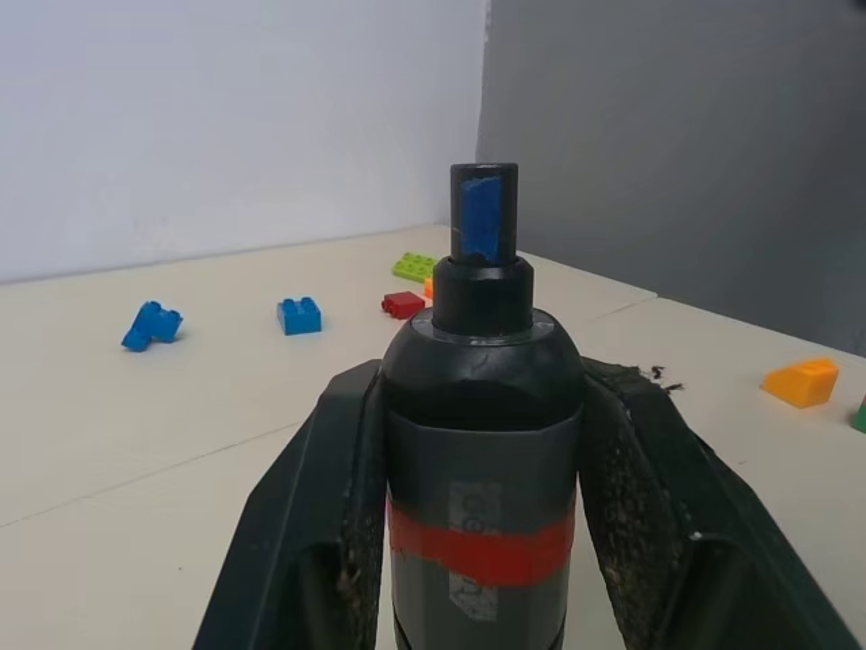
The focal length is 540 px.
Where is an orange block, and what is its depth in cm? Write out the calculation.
Location: (804, 385)
Opposite edges: (797, 365), (807, 407)
Size in the image = √((807 − 797)² + (407 − 365)²) = 43 px
Actual size ≈ 3.2 cm
Distance = focal length × actual size ÷ size in the image = 540 × 3.2 ÷ 43 = 40.2 cm
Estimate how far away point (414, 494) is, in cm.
8.5
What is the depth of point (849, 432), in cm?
36.0
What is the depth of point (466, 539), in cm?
8.3
